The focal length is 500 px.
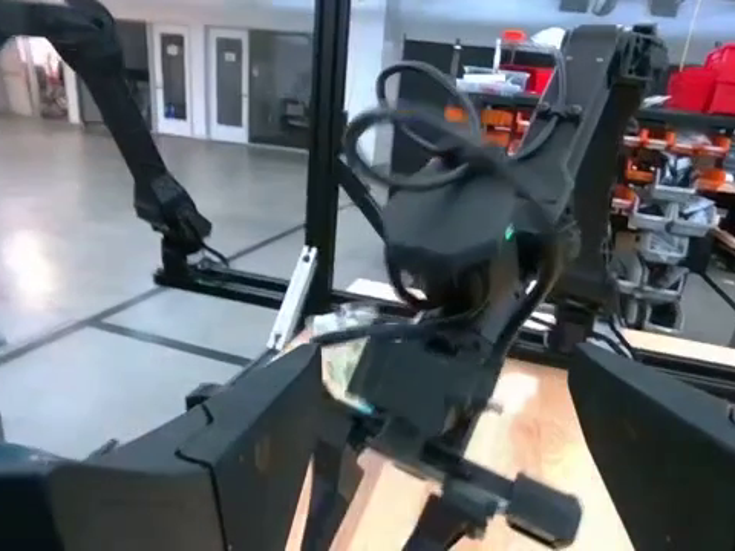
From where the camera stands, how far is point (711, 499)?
6.2 centimetres

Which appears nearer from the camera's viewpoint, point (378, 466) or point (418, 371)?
point (418, 371)

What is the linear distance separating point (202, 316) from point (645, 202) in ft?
7.01

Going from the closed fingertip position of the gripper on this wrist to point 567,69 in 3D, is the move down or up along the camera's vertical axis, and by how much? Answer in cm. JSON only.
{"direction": "up", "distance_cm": 18.2}

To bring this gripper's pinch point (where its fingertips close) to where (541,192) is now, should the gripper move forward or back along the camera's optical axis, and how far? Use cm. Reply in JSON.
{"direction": "forward", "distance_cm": 20.7}

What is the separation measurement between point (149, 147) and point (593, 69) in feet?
1.95

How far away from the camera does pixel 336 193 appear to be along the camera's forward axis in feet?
2.23

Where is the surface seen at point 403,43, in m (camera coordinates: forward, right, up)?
(4.827, 0.362, 2.282)

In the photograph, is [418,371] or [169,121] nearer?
[418,371]

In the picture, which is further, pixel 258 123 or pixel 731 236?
pixel 258 123

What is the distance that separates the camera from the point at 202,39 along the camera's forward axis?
536.5 cm

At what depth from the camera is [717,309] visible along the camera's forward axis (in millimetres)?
3016

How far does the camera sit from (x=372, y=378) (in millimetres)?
220

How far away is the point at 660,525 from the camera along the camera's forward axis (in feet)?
0.24

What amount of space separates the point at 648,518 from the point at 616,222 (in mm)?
2272

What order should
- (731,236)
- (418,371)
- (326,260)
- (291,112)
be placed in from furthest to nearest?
(291,112), (731,236), (326,260), (418,371)

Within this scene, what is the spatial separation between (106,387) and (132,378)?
0.10 m

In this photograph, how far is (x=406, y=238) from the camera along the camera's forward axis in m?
0.24

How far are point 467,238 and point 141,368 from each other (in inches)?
83.29

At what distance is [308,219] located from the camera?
69.2cm

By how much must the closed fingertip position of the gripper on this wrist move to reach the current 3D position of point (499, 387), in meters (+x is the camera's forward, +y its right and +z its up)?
(0.482, 0.145, -0.118)

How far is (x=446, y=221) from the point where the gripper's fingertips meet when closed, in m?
0.14

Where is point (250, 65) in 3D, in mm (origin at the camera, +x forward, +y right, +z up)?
(5365, -1245, 2260)

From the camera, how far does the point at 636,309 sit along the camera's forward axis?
6.923 ft

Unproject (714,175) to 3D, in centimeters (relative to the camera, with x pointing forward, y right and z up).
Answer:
(188.0, 139.2, 40.3)

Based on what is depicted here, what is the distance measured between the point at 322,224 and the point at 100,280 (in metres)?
2.63

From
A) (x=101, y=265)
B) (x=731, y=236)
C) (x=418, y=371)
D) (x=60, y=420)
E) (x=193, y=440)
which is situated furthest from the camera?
(x=101, y=265)
